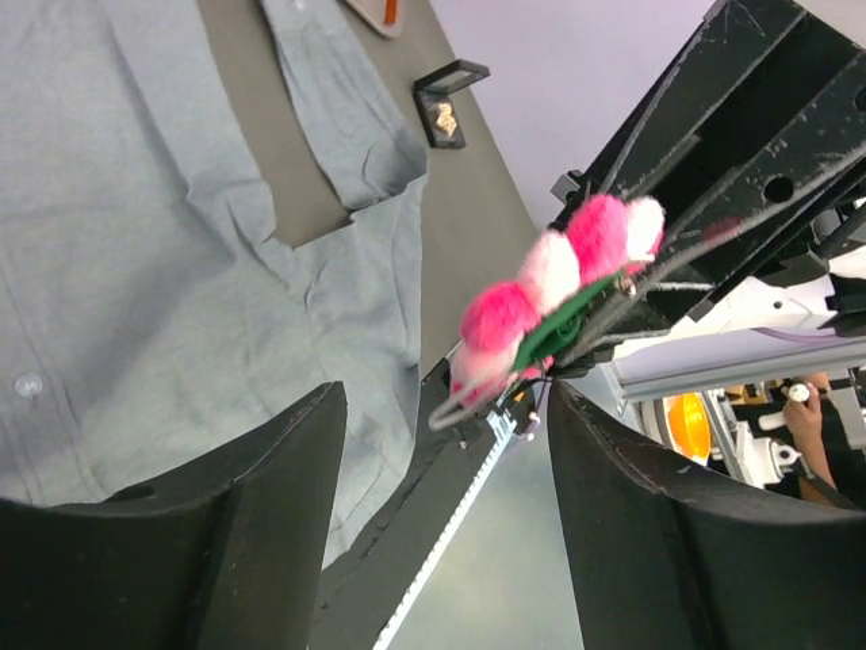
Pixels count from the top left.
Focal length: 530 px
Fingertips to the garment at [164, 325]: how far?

23.7 cm

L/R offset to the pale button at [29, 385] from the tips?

21.6 cm left

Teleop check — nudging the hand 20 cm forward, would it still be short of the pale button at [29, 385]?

no

